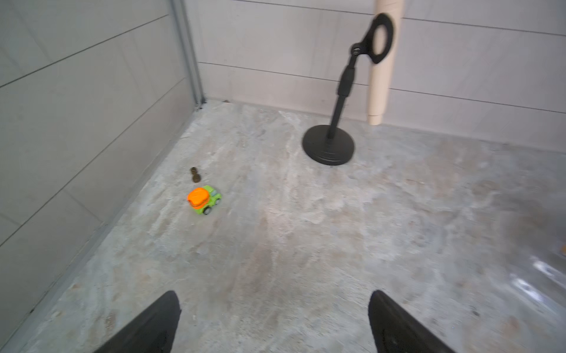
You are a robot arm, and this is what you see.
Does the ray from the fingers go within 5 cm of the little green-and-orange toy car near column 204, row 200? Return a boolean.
false
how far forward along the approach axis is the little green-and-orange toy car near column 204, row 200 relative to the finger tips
roughly 20.3 cm
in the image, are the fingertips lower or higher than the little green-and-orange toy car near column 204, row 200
lower
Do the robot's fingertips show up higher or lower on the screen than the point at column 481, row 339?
higher
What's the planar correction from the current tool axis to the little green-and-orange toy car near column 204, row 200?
left 10.1 cm; down 6.5 cm
